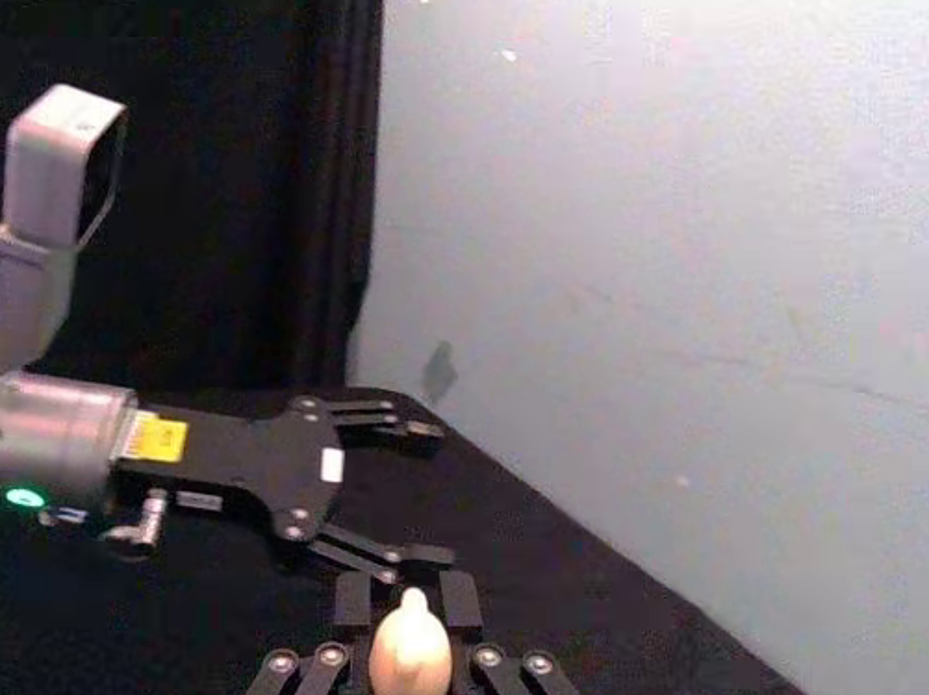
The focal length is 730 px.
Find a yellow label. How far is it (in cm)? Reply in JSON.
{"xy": [158, 438], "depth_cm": 32.2}
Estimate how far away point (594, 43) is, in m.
0.57
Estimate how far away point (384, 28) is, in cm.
90.0
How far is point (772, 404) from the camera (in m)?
0.44
